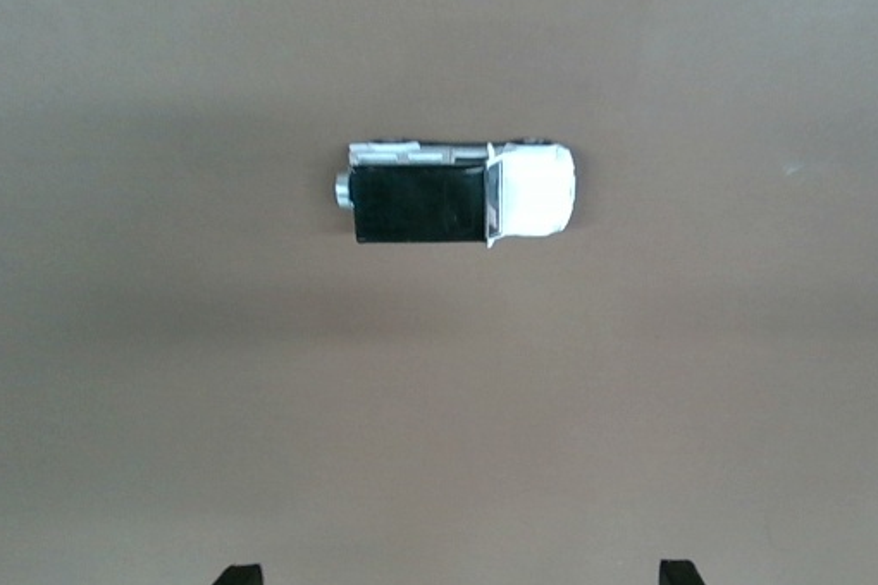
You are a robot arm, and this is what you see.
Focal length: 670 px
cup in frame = Nope
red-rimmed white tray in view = Nope
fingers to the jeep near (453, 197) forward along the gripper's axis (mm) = 197
